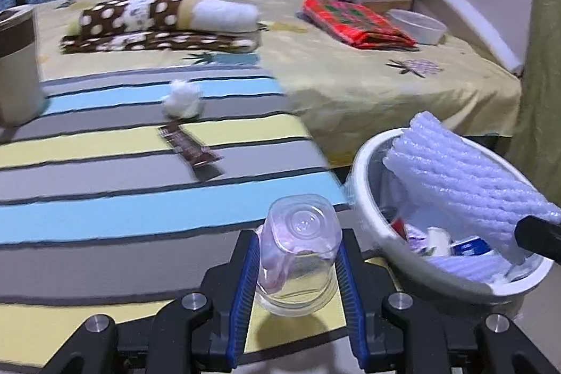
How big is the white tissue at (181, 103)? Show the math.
Actual span: about 4.2 cm
Endpoints: (179, 118), (186, 80)
Span in the image = sqrt((186 - 179)^2 + (118 - 80)^2) = 39 px
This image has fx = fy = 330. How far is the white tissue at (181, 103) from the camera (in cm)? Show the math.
Distance from the camera = focal length * actual span / span in the image = 330 * 4.2 / 39 = 35.5 cm
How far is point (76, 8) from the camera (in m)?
0.915
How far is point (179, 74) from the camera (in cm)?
43.7
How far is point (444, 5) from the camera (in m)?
1.145
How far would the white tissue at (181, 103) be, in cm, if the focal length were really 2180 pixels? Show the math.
Distance from the camera = focal length * actual span / span in the image = 2180 * 4.2 / 39 = 234.8 cm
